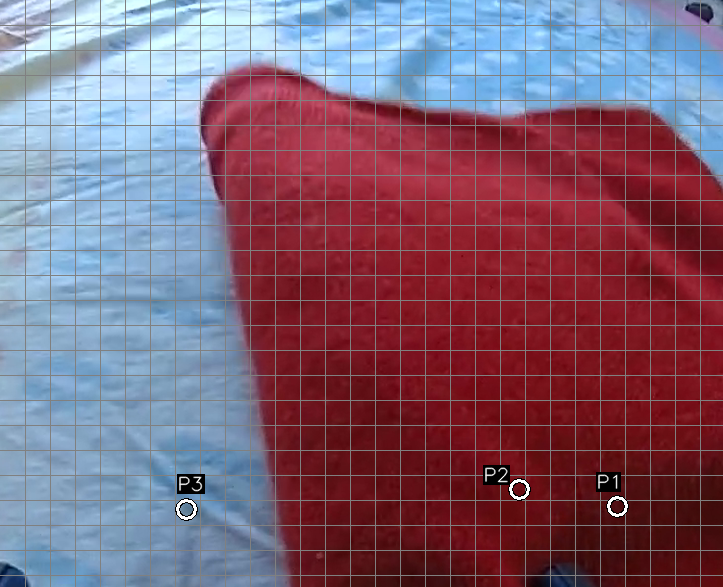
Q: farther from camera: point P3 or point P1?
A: point P3
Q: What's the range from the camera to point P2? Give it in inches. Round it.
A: 4 inches
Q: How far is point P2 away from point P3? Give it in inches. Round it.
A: 3 inches
